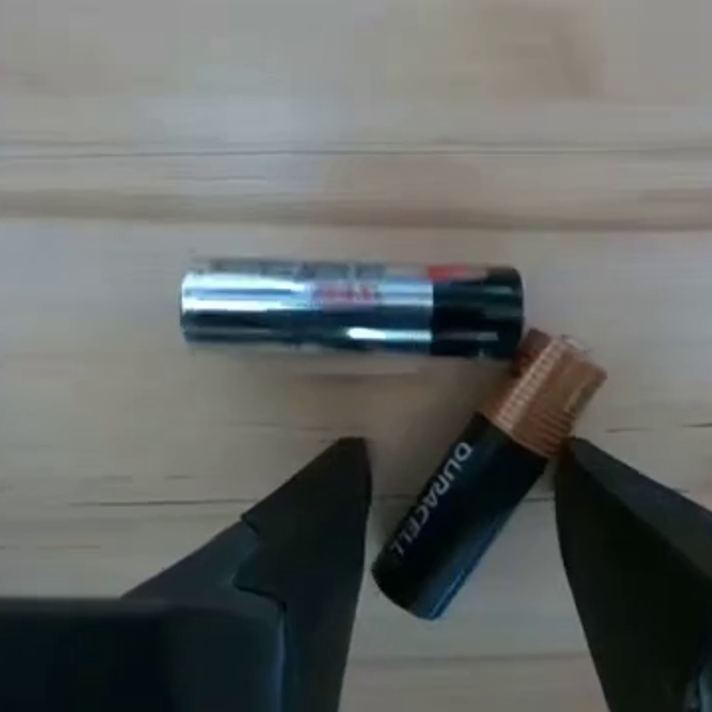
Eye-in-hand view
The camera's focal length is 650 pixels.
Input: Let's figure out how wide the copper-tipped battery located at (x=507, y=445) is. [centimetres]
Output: 1.3 cm.
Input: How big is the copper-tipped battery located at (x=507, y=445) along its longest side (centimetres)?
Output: 4.7 cm.
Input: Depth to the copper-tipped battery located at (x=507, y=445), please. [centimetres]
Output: 9.3 cm.
